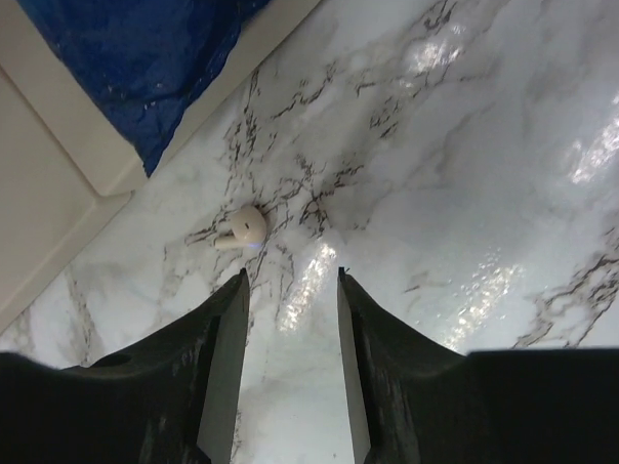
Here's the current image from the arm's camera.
How far into the scene is pixel x=62, y=275, counting from the camera in inches?
=> From the viewpoint of this photo, pixel x=62, y=275 is 9.6 inches away.
Is pixel x=548, y=246 less than 2 inches away from where the picture was taken?
=> Nope.
At what distance from the camera does pixel x=68, y=69 appear in inches?
=> As far as I can tell, pixel x=68, y=69 is 5.9 inches from the camera.
